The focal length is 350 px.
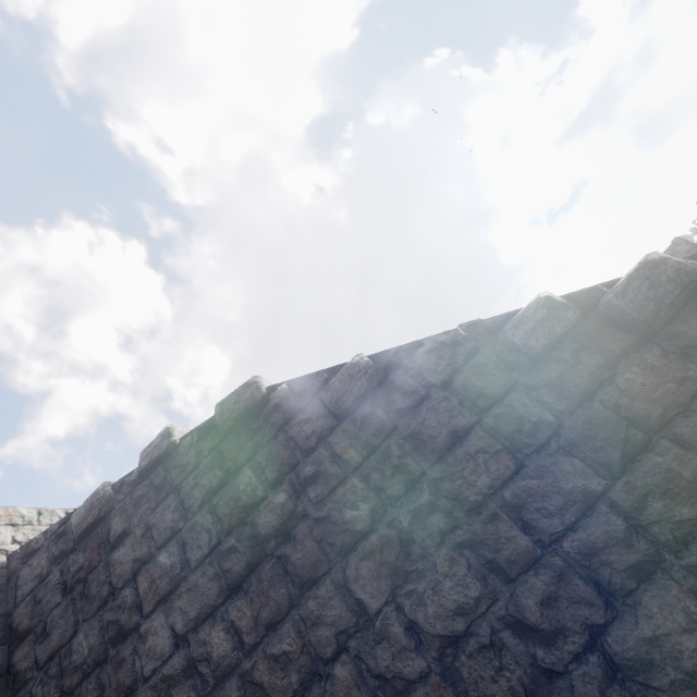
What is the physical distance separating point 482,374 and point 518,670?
6.88 ft

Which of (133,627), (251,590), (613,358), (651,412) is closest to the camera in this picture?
(651,412)

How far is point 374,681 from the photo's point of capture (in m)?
2.53

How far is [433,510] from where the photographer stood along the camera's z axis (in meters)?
2.88

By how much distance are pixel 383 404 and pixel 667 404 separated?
87.1 inches

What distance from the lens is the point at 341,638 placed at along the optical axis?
2736 mm

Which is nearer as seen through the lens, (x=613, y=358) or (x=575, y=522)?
(x=575, y=522)

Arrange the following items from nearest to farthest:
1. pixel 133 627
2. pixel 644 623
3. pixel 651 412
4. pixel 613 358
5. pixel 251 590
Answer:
pixel 644 623
pixel 651 412
pixel 613 358
pixel 251 590
pixel 133 627

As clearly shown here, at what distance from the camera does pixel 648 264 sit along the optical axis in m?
3.01

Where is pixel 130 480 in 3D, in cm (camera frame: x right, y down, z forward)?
(-281, 171, 449)

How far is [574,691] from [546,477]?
48.6 inches

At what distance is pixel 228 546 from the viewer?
3494 millimetres

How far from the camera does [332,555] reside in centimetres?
304

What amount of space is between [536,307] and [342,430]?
87.0 inches

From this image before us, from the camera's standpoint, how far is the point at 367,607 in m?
2.76

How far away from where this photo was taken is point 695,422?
97.5 inches

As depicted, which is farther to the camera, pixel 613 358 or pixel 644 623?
pixel 613 358

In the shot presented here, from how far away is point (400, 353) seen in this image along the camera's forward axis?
12.1ft

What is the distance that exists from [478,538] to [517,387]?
50.5 inches

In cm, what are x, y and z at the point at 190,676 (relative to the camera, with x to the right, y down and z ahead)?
(-140, 291, 309)

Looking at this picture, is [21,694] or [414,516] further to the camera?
[21,694]

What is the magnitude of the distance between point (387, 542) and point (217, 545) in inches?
71.6

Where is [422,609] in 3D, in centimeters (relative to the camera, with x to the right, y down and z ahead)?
(55, 195, 261)
